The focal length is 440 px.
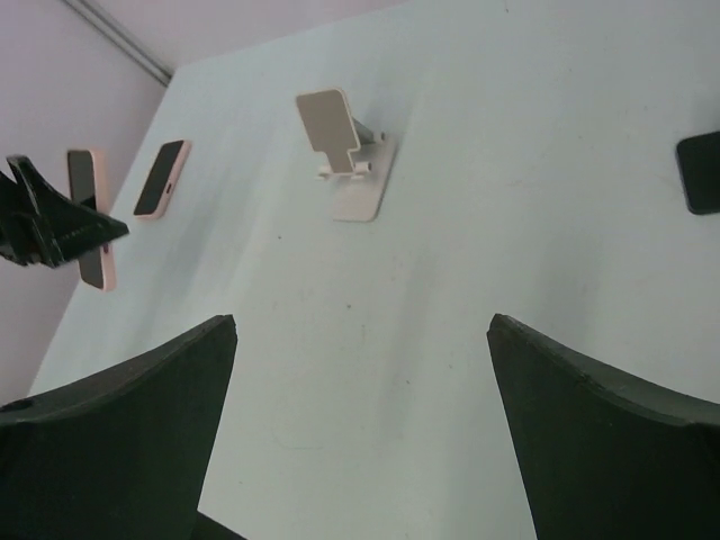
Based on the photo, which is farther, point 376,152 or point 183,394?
point 376,152

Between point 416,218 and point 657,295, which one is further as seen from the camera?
point 416,218

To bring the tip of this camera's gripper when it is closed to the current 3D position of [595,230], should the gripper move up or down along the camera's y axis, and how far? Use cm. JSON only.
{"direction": "up", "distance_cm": 5.4}

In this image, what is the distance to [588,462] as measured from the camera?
0.084 m

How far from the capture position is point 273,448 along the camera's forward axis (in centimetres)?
45.5

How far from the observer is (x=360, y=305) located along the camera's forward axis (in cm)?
46.7

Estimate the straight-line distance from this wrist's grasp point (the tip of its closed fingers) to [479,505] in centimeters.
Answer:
27.0

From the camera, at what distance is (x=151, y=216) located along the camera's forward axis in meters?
0.720

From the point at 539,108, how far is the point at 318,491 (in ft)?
1.430

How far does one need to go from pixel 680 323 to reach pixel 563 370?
0.296 m

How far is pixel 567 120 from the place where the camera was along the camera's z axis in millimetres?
426

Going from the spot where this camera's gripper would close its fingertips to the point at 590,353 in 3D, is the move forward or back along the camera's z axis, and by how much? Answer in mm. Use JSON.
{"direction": "forward", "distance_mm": 194}

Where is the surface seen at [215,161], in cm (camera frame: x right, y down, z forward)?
(-23.9, -17.8, 70.0)

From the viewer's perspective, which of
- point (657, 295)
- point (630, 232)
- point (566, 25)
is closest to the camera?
point (657, 295)

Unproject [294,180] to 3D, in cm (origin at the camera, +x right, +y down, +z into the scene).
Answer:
(-9.5, -12.4, 59.1)

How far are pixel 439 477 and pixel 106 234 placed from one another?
396 millimetres

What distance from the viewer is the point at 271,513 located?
0.428 m

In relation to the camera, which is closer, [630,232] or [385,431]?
[630,232]

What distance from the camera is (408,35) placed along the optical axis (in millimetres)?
585

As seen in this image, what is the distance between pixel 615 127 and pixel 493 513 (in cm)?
35.0

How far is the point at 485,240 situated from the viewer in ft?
1.388

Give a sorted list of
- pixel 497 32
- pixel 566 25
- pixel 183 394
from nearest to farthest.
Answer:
pixel 183 394, pixel 566 25, pixel 497 32

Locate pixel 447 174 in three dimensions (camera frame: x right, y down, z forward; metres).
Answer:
(0.088, -0.105, 0.472)

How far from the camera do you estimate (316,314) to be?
0.491 metres

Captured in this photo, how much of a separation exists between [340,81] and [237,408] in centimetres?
45.5

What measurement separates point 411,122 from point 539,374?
0.467 metres

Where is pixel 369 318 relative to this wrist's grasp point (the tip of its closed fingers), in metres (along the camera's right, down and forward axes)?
(0.006, 0.031, 0.306)
